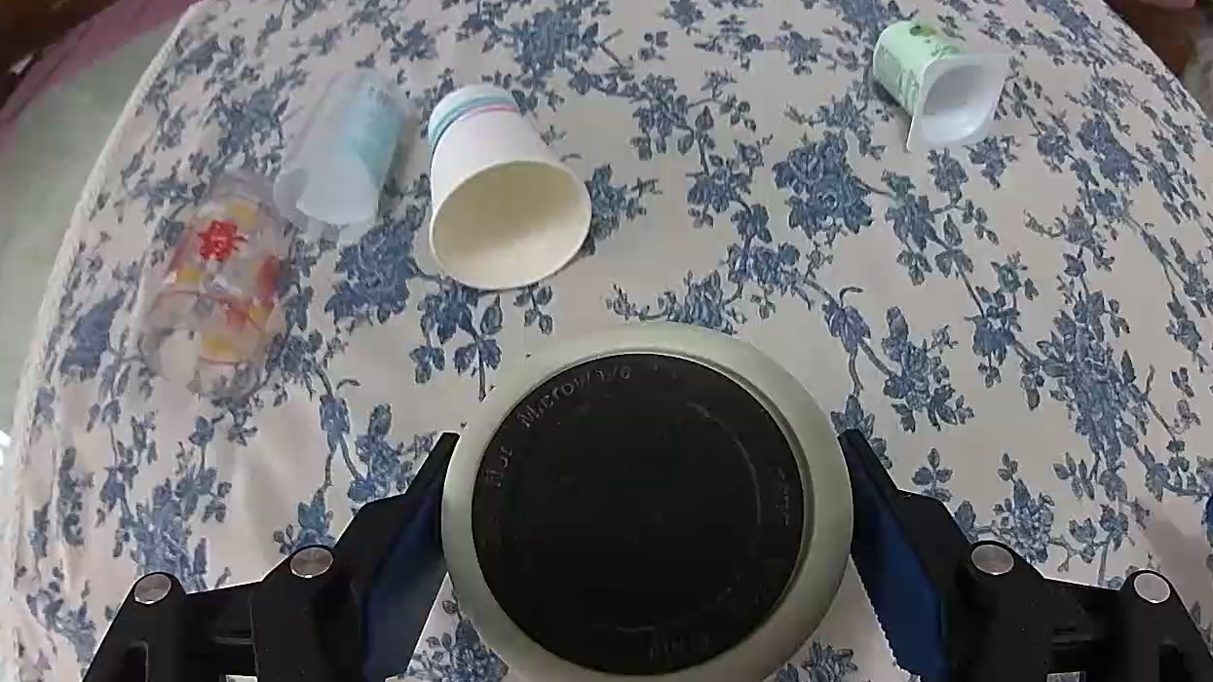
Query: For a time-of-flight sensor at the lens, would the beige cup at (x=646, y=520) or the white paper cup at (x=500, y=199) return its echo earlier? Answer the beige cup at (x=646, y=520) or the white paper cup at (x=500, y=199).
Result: The beige cup
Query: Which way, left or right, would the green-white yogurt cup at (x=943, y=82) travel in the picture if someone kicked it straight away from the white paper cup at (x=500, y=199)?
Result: Right
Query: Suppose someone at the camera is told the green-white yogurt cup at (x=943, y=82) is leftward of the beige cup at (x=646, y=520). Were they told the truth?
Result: No
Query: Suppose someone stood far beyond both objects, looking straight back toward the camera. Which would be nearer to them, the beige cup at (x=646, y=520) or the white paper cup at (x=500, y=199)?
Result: The white paper cup
